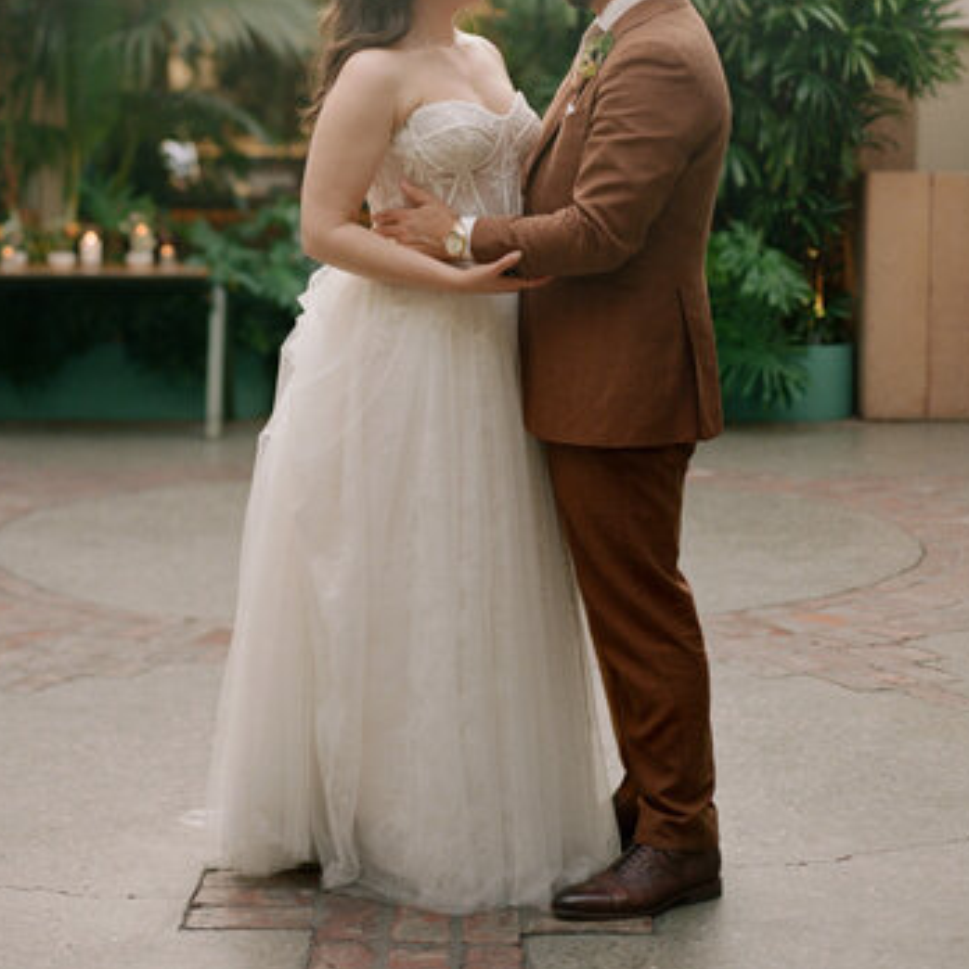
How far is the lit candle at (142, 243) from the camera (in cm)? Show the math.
Endpoints: (140, 218), (139, 268)
True size ≈ 24.7 cm
Apparent size = √((140 - 139)² + (268 - 218)²) = 50 px
Focal length ≈ 1830 px
Depth = focal length · true size / apparent size = 1830 · 24.7 / 50 = 904.0 cm
